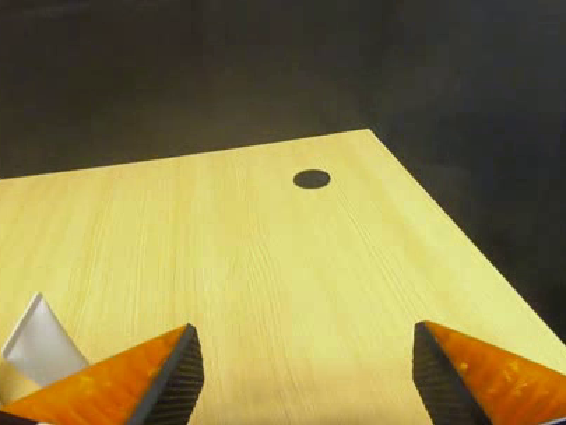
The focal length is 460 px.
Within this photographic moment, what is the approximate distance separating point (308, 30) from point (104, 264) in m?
0.486

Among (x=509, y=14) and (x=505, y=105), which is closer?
(x=509, y=14)

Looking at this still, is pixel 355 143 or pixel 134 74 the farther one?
pixel 355 143

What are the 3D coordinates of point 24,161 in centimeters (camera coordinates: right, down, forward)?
(-45.3, -8.2, 69.3)

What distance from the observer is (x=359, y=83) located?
0.731 m

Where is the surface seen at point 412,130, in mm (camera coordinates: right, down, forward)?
(249, -171, 820)

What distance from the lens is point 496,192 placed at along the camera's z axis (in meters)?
0.779

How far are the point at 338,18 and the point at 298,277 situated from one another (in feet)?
1.461

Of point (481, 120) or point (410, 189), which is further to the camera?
point (481, 120)

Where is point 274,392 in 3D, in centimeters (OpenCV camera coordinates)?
(-0.8, 18.4, 37.6)

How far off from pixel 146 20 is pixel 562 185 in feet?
2.438

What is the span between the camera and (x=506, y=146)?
71.2 cm

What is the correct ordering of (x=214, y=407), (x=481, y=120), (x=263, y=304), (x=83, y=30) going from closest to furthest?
(x=214, y=407) → (x=263, y=304) → (x=83, y=30) → (x=481, y=120)

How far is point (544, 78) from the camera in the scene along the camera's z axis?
23.66 inches

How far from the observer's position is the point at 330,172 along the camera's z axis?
692 millimetres

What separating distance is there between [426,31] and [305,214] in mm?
414

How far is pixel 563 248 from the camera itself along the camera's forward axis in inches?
28.99

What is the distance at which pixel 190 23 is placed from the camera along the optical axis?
58.8 cm

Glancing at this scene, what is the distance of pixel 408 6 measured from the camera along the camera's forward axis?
637mm

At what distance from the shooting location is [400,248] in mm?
529

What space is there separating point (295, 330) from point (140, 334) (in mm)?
160

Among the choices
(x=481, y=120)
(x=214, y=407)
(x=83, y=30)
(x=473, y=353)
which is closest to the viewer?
(x=473, y=353)

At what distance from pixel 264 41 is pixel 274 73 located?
2.56 inches
